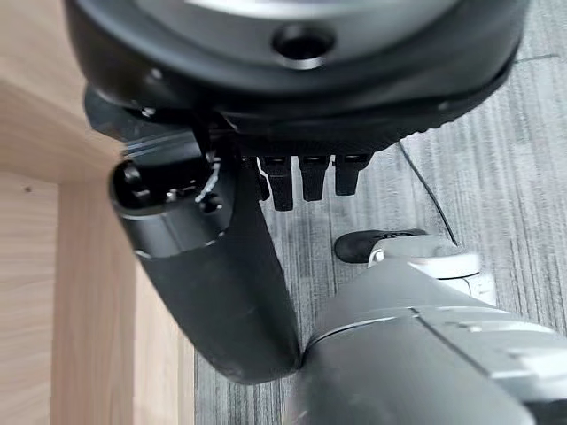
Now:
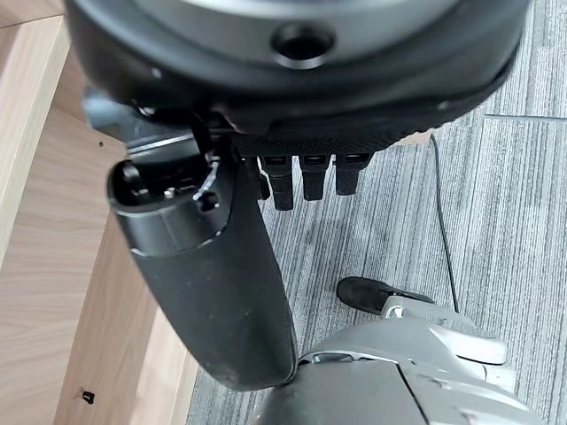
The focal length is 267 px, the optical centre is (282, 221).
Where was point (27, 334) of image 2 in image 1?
out of view
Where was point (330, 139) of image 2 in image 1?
on the gripper
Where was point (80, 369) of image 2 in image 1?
out of view
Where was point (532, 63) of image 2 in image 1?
hidden
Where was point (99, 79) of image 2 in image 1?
on the gripper
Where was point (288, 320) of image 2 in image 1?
on the gripper
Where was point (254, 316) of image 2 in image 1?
on the gripper
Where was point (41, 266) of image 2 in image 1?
out of view
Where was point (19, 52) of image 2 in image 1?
out of view
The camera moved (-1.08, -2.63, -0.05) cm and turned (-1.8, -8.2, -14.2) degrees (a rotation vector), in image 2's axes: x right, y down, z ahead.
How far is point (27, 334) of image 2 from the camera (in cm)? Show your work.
Same point in image 1: out of view, so can't triangulate
Depth by eye: about 52.6 cm
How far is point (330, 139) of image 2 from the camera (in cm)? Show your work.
Same point in image 1: it moves with the camera, so can't triangulate
Depth by eye: about 6.3 cm
